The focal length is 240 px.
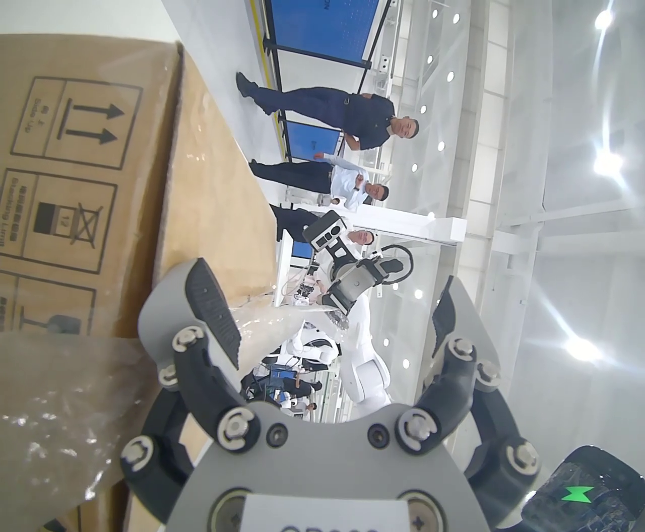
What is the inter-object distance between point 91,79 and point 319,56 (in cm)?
318.5

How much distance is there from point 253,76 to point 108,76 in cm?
287.0

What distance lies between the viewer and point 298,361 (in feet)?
6.675

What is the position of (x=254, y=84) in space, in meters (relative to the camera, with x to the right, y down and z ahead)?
(-0.663, -1.592, 2.050)

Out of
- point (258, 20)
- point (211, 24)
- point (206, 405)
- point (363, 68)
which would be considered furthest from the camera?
point (363, 68)

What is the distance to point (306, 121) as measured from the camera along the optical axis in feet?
11.790

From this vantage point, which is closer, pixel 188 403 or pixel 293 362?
pixel 188 403

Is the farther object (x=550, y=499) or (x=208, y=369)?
(x=550, y=499)

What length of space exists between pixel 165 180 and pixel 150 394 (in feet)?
0.287

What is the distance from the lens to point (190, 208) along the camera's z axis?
0.365 feet

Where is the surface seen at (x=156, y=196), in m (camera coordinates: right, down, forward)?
(-0.067, -0.027, 0.090)

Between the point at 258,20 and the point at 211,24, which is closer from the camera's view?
the point at 211,24

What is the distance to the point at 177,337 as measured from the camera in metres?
0.079

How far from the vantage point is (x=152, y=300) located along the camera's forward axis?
0.085 meters

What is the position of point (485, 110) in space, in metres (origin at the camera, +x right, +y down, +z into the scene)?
(2.979, -2.998, 4.430)

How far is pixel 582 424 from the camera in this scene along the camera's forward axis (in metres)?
2.971

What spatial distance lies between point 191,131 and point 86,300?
0.077 metres

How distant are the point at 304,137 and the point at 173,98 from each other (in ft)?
14.756

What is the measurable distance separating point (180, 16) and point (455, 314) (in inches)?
69.81

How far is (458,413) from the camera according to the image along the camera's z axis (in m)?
0.061

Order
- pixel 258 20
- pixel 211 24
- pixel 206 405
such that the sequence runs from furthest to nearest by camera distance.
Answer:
pixel 258 20 > pixel 211 24 > pixel 206 405

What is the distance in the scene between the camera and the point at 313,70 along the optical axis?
2.648 meters

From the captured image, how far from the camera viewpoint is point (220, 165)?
5.40 inches
